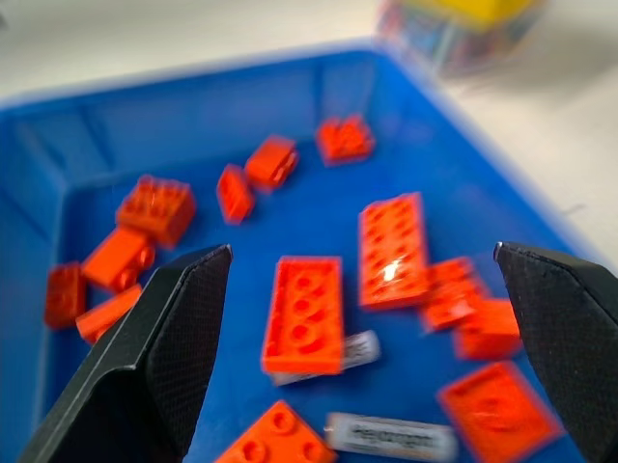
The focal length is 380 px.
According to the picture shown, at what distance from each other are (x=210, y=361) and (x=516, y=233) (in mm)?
138

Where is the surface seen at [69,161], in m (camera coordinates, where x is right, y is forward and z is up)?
(-0.143, 0.227, 0.042)

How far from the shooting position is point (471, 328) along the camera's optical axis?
16.9 centimetres

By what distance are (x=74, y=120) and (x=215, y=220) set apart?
0.10m

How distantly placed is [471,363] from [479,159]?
0.307 feet

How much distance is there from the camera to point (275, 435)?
144mm

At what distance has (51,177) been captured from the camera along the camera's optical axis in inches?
8.98

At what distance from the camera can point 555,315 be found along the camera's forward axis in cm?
7.7

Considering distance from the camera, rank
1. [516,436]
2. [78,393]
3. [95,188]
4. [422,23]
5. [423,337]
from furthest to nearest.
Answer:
[422,23], [95,188], [423,337], [516,436], [78,393]

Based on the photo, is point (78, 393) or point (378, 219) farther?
point (378, 219)

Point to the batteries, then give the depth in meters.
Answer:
[391,436], 0.146 meters

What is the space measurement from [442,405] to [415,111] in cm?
15.4

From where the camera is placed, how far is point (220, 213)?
0.753ft

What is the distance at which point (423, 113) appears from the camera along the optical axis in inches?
8.35

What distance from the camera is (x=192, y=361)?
72 mm

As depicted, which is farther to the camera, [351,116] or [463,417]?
[351,116]

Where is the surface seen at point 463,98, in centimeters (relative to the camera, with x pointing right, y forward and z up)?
(13.1, 31.6, 11.1)

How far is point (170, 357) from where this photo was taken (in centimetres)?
6.4
